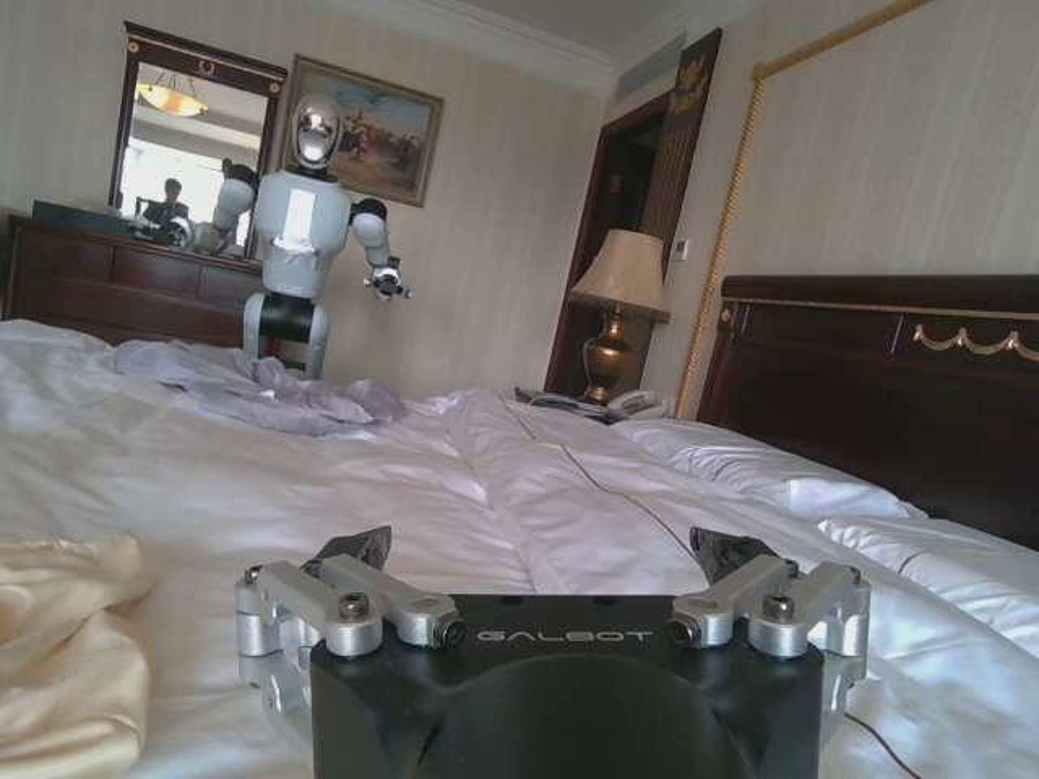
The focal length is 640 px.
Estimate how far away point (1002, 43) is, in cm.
148.9
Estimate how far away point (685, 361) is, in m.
2.527
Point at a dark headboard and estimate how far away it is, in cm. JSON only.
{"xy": [853, 372], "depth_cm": 167.9}
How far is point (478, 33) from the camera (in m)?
3.570
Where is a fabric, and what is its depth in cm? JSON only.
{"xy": [257, 393], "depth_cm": 122.7}
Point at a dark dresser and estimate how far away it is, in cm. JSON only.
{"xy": [117, 288], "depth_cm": 288.9}
